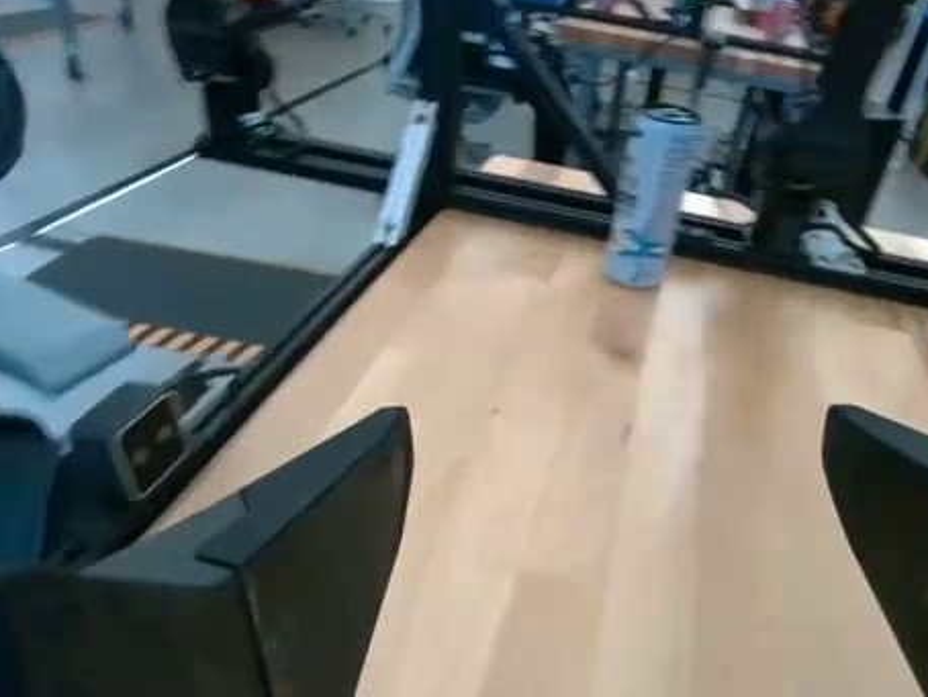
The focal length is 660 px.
How far does the white can at pixel (665, 146) extend at its longest?
Answer: about 0.161 m
Planning a pinch grasp on the white can at pixel (665, 146): how wide is it?
Answer: about 0.058 m
Quick one: depth of the white can at pixel (665, 146)?
Answer: about 0.536 m
